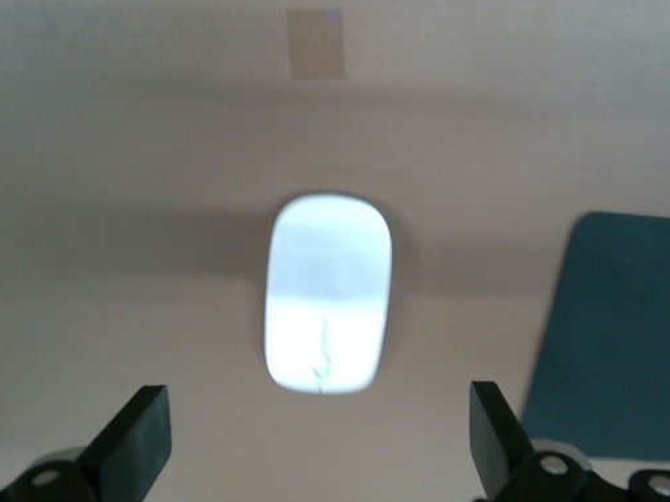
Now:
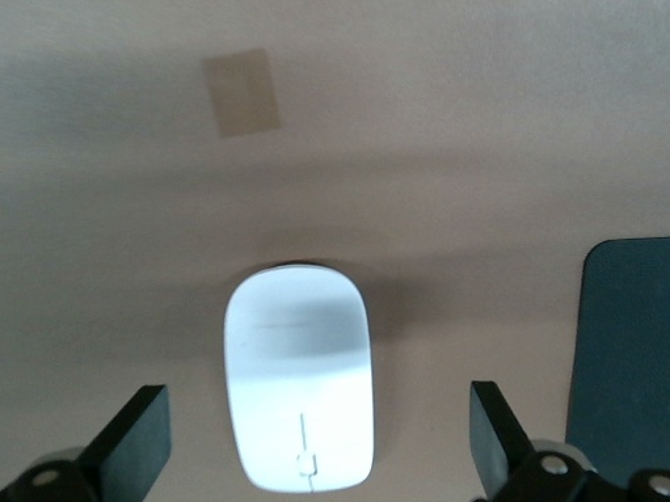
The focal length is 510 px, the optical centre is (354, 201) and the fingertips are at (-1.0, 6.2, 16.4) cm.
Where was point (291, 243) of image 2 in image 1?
[336, 175]
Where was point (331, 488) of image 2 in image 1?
[337, 391]
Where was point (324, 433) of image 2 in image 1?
[340, 340]
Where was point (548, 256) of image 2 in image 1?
[543, 217]
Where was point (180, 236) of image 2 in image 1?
[243, 157]
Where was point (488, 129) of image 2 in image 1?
[514, 104]
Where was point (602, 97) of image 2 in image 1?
[610, 91]
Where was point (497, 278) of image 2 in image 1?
[499, 230]
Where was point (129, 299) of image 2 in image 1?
[189, 207]
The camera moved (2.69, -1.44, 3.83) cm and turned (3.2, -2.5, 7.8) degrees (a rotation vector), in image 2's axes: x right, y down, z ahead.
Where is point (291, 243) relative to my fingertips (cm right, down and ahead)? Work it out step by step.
Same point in image 1: (336, 175)
Lens distortion: small
With the camera's turn undone = (336, 175) rotated by (-3.2, 2.5, -7.8) degrees = (357, 205)
Parallax in x = 357 - 291 = 66 px
Pixels from centre = 357 - 354 = 3 px
Depth = (focal length * move right - pixels from centre * move ahead) / parallax = (510 * 2.69 - 3 * 3.83) / 66 = (1371.9 - 11.49) / 66 = 1360.41 / 66 = 20.6 cm
Right of the camera = (x - centre x) * depth / focal length = (291 - 354) * 20.6 / 510 = -2.5 cm
Down from the camera = (y - centre y) * depth / focal length = (243 - 201) * 20.6 / 510 = 1.7 cm
Offset = (right, down, depth) - fingertips = (-2.5, 1.7, 20.6) - (-1.0, 6.2, 16.4) = (-1.5, -4.5, 4.2) cm
Between the fingers? no
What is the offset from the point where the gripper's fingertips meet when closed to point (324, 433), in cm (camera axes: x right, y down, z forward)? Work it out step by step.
Same point in image 1: (340, 340)
Lens distortion: small
With the camera's turn undone = (340, 340) rotated by (-3.2, 2.5, -7.8) degrees = (383, 370)
Parallax in y = 370 - 433 = -63 px
Pixels from centre = 370 - 201 = 169 px
Depth = (focal length * move down - pixels from centre * move ahead) / parallax = (510 * (-1.44) - 169 * 3.83) / (-63) = (-734.4 - 647.27) / (-63) = -1381.67 / (-63) = 21.9 cm
Right of the camera = (x - centre x) * depth / focal length = (324 - 354) * 21.9 / 510 = -1.3 cm
Down from the camera = (y - centre y) * depth / focal length = (433 - 201) * 21.9 / 510 = 10.0 cm
Offset = (right, down, depth) - fingertips = (-1.3, 10.0, 21.9) - (-1.0, 6.2, 16.4) = (-0.3, 3.8, 5.5) cm
Between the fingers? no
